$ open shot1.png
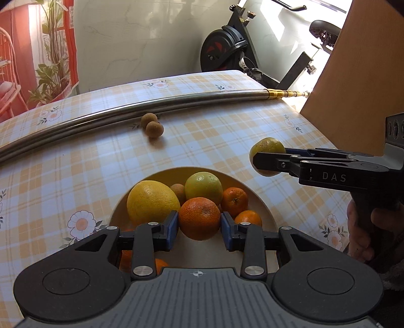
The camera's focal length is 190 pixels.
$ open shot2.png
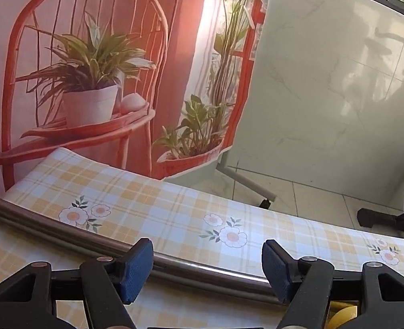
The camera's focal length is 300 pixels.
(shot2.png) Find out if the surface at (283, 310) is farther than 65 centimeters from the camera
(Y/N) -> N
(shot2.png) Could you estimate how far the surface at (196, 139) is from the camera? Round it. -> 100 centimeters
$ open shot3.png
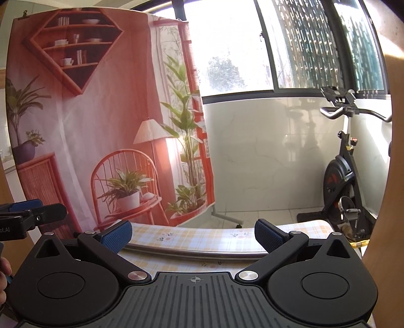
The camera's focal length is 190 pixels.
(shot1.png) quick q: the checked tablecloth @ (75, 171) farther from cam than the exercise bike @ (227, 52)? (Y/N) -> N
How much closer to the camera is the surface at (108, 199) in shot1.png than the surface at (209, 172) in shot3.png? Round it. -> 119 centimeters
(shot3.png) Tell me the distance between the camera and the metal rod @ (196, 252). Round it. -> 54 centimeters
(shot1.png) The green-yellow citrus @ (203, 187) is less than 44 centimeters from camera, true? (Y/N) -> Y
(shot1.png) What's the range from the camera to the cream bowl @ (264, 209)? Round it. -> 22 centimeters
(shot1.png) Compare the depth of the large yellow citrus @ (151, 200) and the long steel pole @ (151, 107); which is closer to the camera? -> the large yellow citrus
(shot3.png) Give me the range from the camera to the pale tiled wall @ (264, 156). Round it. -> 144 centimeters
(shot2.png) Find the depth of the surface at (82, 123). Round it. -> 60 centimeters
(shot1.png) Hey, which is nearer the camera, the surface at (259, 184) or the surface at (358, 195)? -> the surface at (358, 195)
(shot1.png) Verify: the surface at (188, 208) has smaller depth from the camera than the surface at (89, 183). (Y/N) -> Y
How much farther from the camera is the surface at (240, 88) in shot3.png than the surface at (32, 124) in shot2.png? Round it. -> 92 centimeters
